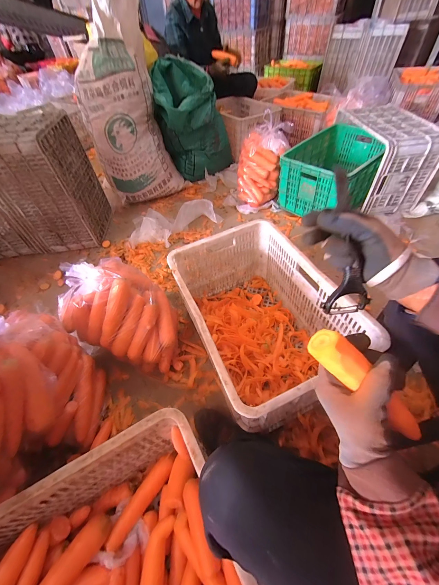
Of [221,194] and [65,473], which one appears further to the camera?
[221,194]

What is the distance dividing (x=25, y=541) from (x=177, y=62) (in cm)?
188.5

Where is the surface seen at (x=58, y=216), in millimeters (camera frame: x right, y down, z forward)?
(-692, -329, 1046)

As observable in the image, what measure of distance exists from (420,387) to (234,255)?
68.0 centimetres

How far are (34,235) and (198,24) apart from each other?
1622 mm

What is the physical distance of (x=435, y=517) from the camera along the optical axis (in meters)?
0.230

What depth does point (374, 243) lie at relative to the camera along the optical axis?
294mm

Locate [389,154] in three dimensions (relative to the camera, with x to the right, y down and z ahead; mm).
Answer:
(698, -567, 999)

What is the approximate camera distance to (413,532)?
0.715 feet

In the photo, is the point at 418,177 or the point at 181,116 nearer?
the point at 418,177

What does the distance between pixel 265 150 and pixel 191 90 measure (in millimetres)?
609

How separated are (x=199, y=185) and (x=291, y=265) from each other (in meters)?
1.017

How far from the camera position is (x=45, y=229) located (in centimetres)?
108.5

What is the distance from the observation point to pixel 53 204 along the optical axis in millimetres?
1006

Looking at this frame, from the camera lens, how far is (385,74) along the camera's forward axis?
6.525 feet

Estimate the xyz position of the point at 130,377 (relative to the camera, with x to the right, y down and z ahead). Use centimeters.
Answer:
(-28.3, 27.2, 77.2)

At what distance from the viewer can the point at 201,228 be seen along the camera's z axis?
1.250m

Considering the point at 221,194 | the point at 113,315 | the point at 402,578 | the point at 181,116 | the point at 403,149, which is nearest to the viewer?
the point at 402,578

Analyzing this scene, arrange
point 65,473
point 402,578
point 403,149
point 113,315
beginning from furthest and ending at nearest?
point 403,149, point 113,315, point 65,473, point 402,578

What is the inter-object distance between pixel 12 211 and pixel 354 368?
4.361 ft

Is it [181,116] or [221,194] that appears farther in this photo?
[221,194]

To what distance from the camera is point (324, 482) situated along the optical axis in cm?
28.4

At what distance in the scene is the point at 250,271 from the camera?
0.958m
